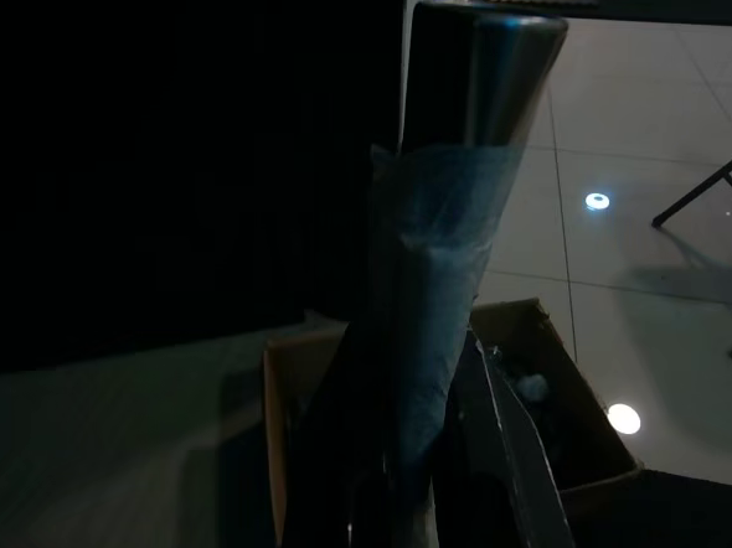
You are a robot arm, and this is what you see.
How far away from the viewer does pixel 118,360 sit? Maybe 92.2 cm.
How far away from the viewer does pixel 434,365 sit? Maybe 6.5 cm.
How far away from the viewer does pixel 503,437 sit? Maybe 6.8 cm.
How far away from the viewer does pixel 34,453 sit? Maybe 82.6 cm.
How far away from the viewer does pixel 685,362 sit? Maybe 91.7 cm.
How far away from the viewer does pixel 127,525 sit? Maybe 76.4 cm.
